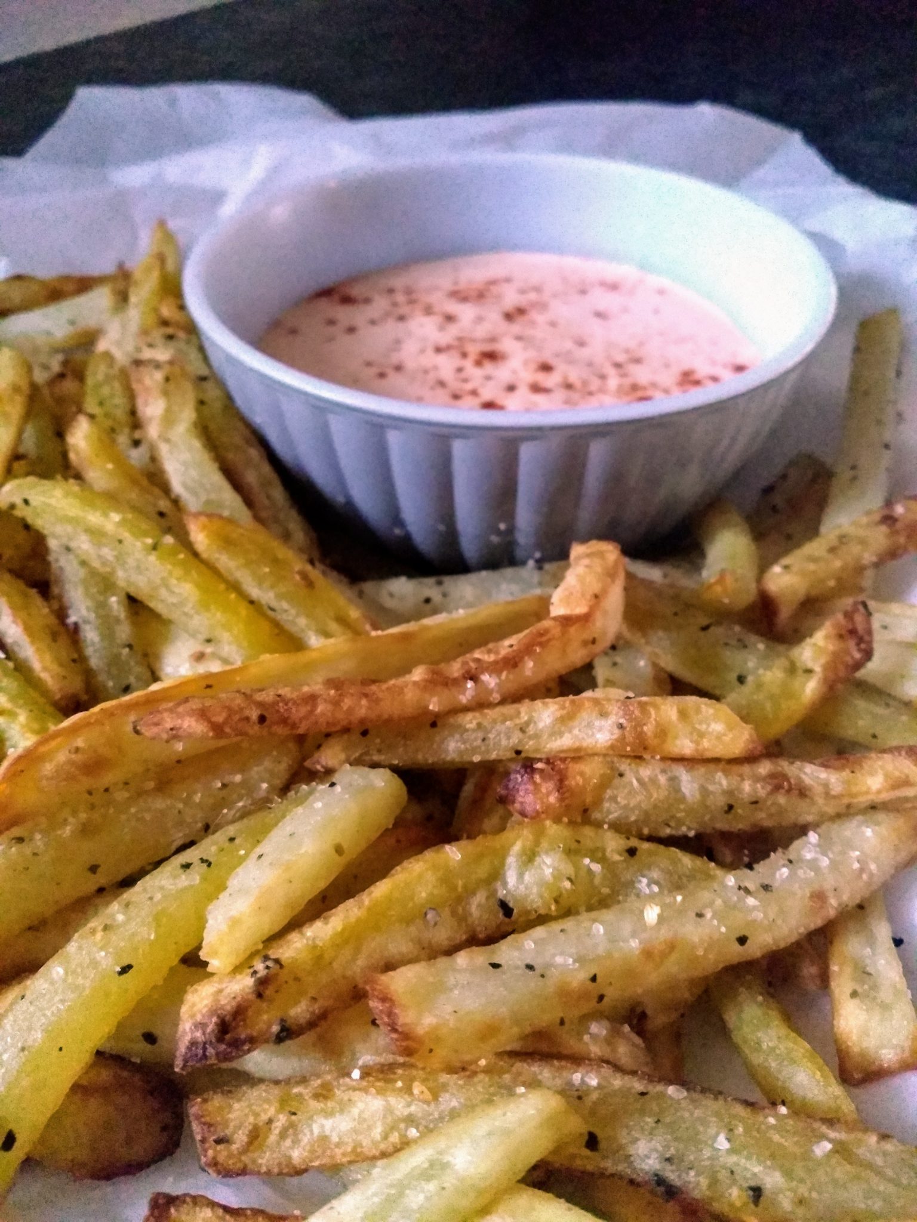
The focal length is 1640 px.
- The pale yellow fry at [866, 422] and the crispy golden fry at [423, 926]: which one is nearer to the camera? Tell me briefly.
- The crispy golden fry.
- Please determine how far apart the pale yellow fry at [866, 422] and the crispy golden fry at [423, 926] are. Tell me briefly.
- About 108 mm, straight-line.
- In the real world, how long is the white ramekin? Tell me briefly.
- Estimated 89 mm.
- depth from camera for the white ramekin
Tell me briefly.
- Maybe 223 mm.
